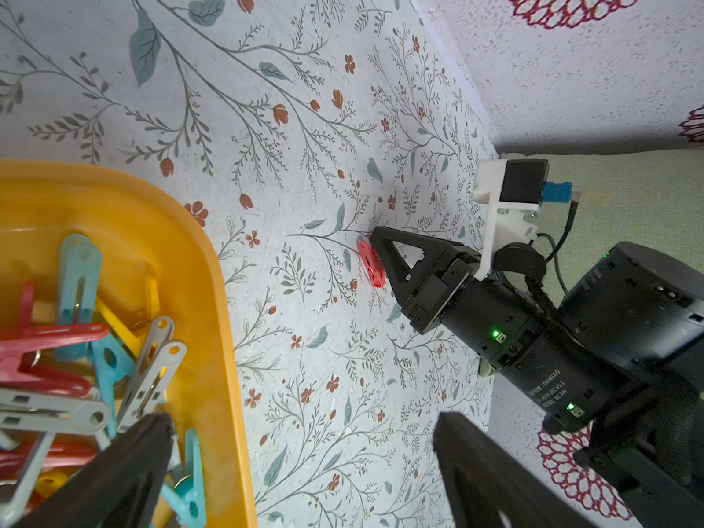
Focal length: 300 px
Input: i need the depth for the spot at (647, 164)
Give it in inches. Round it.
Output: 22 inches
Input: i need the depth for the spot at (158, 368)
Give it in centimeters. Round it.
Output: 14 centimeters
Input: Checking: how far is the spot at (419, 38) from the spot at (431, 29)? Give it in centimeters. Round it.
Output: 4 centimeters
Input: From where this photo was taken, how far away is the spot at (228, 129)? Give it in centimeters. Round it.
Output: 20 centimeters
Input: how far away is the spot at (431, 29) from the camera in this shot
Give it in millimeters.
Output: 417 millimeters
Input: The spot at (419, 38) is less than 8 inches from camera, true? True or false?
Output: false
